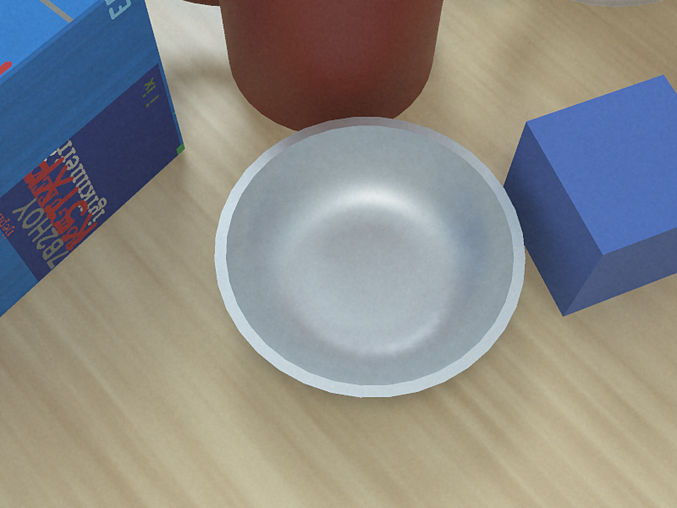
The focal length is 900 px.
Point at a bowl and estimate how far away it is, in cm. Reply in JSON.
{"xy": [370, 256], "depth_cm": 25.6}
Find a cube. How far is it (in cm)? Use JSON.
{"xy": [600, 194], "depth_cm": 22.3}
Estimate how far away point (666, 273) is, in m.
0.26
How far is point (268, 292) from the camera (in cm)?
24.7
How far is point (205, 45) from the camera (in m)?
0.29
